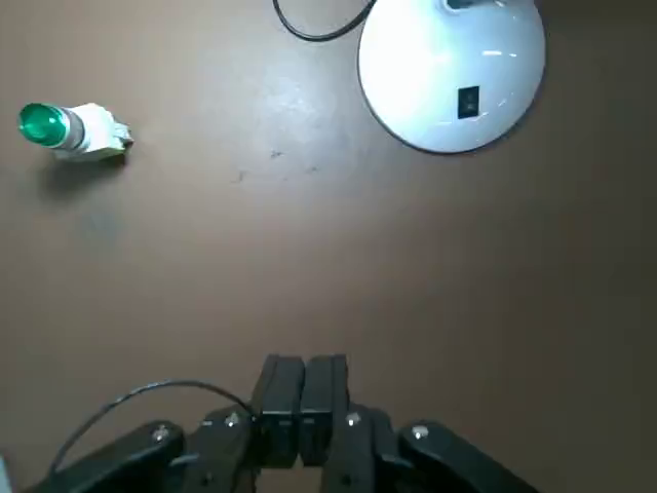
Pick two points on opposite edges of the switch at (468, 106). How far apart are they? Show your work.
Physical size ≈ 2.2 cm
Opposite edges: (468, 87), (468, 117)
Apparent size = 117 − 87 = 30 px
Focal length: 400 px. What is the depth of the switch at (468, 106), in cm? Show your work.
Depth = focal length × physical size ÷ apparent size = 400 × 2.2 ÷ 30 = 29.3 cm
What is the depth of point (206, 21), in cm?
30.0
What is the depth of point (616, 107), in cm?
31.0
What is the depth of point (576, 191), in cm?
32.1
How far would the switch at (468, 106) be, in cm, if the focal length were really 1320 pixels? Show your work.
Depth = focal length × physical size ÷ apparent size = 1320 × 2.2 ÷ 30 = 96.8 cm
